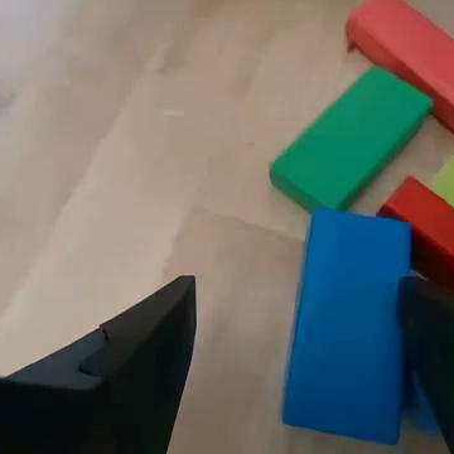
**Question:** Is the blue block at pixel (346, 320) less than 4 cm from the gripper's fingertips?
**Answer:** yes

